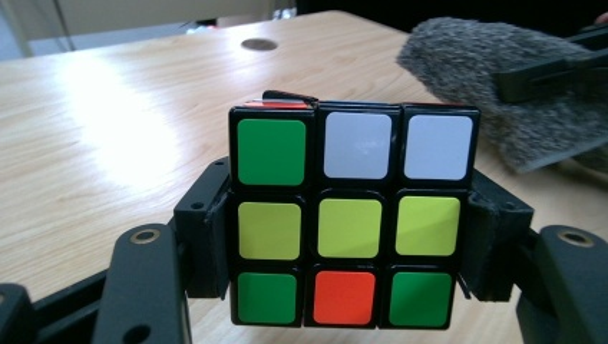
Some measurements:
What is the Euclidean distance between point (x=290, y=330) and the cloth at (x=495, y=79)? 21.8 cm.
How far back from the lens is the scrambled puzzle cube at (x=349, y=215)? 8.2 cm.
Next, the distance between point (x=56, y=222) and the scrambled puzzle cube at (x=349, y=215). 17.7 cm.
